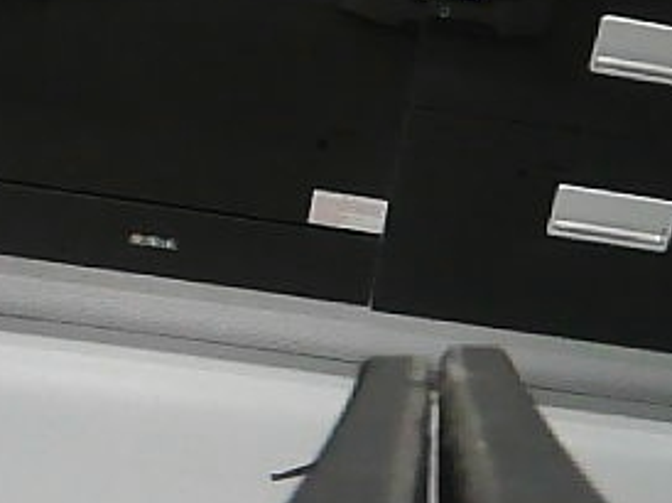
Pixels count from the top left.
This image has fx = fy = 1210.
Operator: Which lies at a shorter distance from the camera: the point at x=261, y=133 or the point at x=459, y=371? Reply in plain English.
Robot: Between the point at x=459, y=371 and the point at x=261, y=133, the nearer to the camera turns out to be the point at x=459, y=371.
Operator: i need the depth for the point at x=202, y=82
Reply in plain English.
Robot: The camera depth at the point at x=202, y=82 is 150 centimeters.
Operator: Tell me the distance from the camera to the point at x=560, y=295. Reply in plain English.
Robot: The point at x=560, y=295 sits 166 centimeters from the camera.
